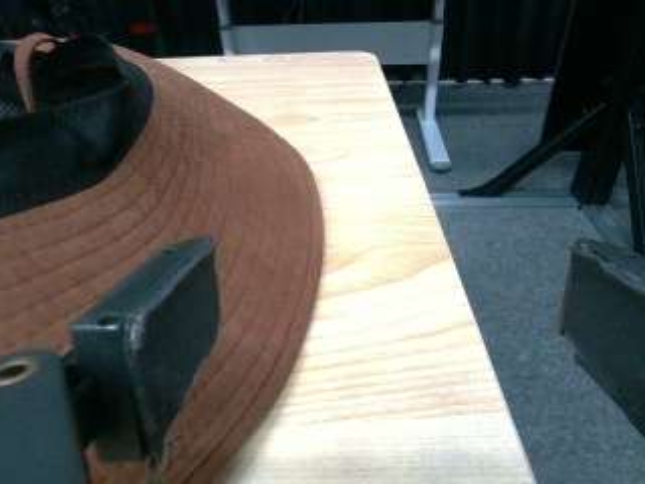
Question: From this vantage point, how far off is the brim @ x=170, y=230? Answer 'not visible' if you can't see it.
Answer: 6.9 inches

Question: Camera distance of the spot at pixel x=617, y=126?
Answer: 43.4 inches

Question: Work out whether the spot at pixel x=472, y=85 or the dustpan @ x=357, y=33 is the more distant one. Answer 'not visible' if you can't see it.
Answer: not visible

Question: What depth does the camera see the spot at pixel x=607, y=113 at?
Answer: 43.4 inches

